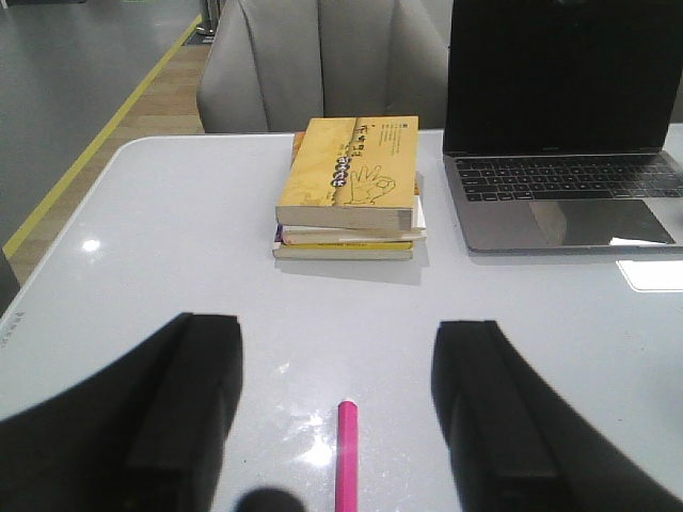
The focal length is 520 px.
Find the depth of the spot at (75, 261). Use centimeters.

58.4 centimeters

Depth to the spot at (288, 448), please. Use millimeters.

404 millimeters

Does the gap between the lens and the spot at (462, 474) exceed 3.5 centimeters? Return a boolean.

true

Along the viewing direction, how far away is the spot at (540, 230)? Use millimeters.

592 millimeters

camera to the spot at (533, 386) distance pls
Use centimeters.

8.6 centimeters

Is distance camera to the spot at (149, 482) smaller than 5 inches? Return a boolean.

true

